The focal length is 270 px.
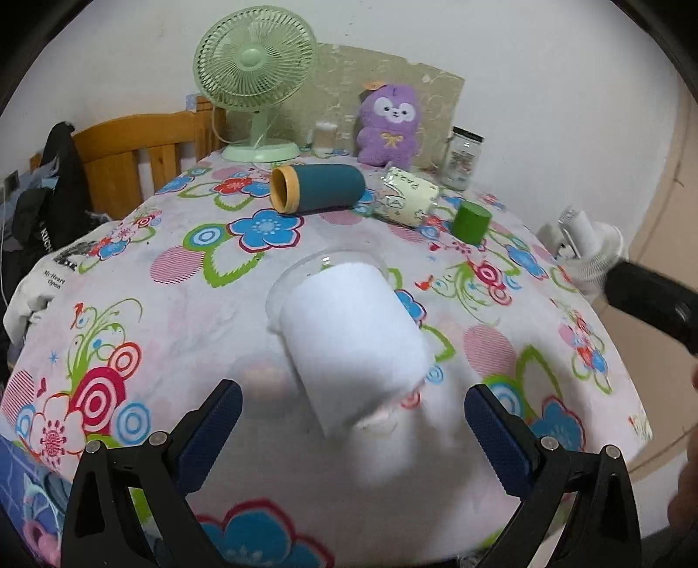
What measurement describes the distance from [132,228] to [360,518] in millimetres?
363

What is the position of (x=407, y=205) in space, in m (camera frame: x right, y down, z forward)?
(0.065, -0.116, 0.291)

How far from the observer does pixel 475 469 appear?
0.421 feet

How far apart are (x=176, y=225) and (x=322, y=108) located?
1.558 feet

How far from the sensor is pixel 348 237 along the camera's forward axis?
283 millimetres

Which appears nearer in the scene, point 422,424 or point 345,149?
point 422,424

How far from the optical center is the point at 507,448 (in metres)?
0.068

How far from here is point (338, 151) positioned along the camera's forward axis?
0.580 m

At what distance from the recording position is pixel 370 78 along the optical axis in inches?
18.01

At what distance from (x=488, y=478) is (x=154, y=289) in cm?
28.5

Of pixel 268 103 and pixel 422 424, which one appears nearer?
pixel 422 424

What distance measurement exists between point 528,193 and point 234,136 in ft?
2.796

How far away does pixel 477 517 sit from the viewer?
0.345 feet

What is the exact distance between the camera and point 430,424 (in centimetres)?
14.9

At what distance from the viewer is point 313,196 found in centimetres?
28.2

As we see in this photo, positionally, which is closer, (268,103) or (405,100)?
(268,103)

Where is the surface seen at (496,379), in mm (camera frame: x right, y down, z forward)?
(112, 57, 180)
